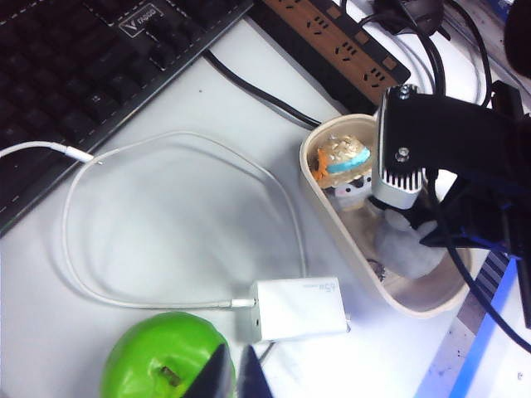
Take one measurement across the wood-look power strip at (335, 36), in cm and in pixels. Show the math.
True size ≈ 7.6 cm
Endpoints: (306, 68), (351, 19)
Apparent size = sqrt((351 - 306)^2 + (68 - 19)^2) = 67 px
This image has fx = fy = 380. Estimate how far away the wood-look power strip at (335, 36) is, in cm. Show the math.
Distance from the camera = focal length * true size / apparent size = 380 * 7.6 / 67 = 43.1 cm
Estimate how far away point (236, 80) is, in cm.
38.3
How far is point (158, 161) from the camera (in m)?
0.33
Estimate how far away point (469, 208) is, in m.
0.22
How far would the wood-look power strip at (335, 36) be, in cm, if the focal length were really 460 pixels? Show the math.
Distance from the camera = focal length * true size / apparent size = 460 * 7.6 / 67 = 52.2 cm
